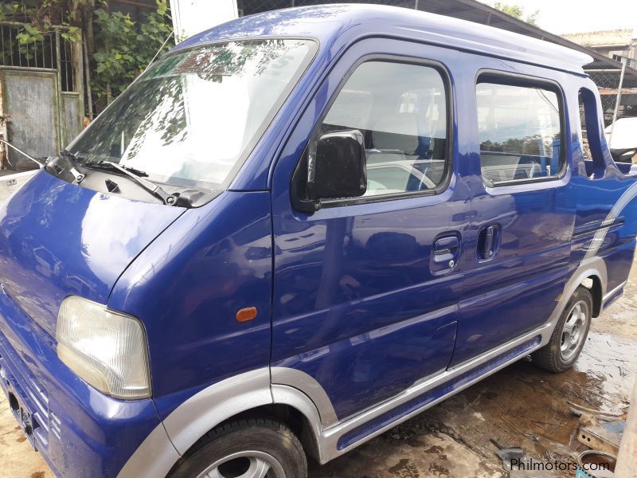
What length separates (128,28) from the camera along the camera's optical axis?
23.2 ft

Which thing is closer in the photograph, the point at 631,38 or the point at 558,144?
the point at 558,144

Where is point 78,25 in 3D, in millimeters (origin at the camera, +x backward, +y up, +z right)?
(-6969, 3005, -3374)

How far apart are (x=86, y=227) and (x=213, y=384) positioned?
0.71 metres

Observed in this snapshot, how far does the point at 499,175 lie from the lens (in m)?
2.69

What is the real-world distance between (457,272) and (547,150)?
121 centimetres

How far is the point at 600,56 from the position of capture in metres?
13.2

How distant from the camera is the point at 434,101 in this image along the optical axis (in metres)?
2.36

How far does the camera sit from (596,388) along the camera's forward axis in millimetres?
3668

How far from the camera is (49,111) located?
7164 mm

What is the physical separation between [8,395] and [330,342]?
4.74 feet

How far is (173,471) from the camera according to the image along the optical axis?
1681 mm

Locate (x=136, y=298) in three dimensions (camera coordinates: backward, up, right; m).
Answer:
(-1.49, -0.18, -0.55)

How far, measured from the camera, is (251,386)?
1.76 m

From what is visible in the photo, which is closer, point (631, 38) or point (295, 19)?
point (295, 19)

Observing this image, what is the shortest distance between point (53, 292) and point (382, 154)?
4.74ft

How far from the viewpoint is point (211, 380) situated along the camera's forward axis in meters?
1.67

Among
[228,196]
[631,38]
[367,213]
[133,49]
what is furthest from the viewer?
[631,38]

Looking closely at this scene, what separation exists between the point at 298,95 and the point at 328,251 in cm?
59

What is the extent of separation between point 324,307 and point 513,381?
7.95ft

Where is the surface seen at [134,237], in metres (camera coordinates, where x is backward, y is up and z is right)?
(-1.60, 0.01, -0.59)

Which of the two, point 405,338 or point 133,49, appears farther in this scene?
point 133,49

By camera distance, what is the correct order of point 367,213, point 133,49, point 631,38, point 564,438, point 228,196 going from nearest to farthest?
point 228,196 → point 367,213 → point 564,438 → point 133,49 → point 631,38
